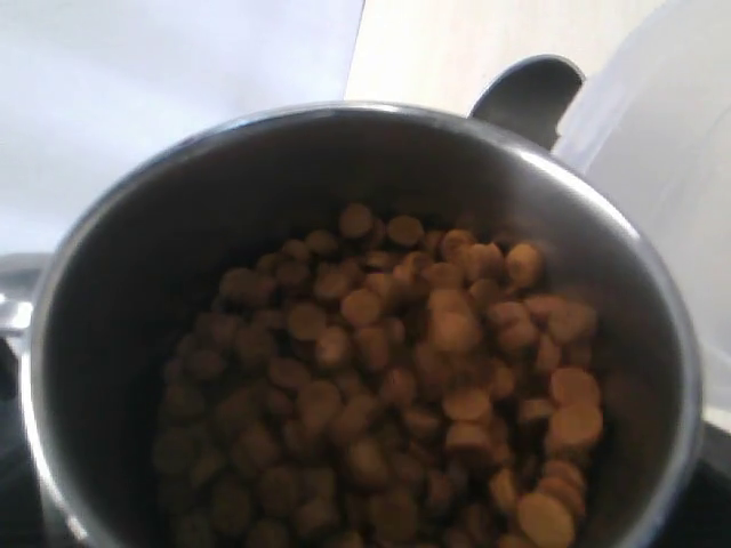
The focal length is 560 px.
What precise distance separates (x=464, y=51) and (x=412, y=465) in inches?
16.53

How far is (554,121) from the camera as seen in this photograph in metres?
0.31

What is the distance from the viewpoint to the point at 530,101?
0.990ft

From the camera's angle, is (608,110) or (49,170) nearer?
(608,110)

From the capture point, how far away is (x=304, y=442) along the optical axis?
0.07 meters

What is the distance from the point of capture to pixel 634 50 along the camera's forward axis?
12.2cm

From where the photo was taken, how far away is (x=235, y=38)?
546mm

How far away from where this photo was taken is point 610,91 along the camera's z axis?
12.7 cm

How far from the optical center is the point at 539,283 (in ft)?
0.32

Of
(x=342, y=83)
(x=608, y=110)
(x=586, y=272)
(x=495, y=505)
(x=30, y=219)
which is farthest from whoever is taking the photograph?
(x=342, y=83)

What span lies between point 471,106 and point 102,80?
0.31 meters

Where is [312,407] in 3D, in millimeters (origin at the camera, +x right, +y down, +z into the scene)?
(-7, 23, 83)

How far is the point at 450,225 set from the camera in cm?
10.6

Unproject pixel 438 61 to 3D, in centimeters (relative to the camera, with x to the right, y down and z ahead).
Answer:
(6.2, -15.6, 46.8)

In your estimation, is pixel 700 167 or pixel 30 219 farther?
pixel 30 219

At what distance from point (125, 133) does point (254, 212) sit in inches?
17.30

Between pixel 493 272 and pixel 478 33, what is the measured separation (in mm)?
378

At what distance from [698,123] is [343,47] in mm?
518

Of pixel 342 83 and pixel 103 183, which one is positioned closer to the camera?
pixel 103 183

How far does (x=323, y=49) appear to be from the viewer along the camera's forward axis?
0.59m

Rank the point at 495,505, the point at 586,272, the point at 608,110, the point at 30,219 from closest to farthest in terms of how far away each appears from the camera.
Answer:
the point at 495,505
the point at 586,272
the point at 608,110
the point at 30,219

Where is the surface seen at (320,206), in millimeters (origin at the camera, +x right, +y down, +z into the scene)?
(-8, -8, 106)

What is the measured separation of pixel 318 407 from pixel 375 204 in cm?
4.1
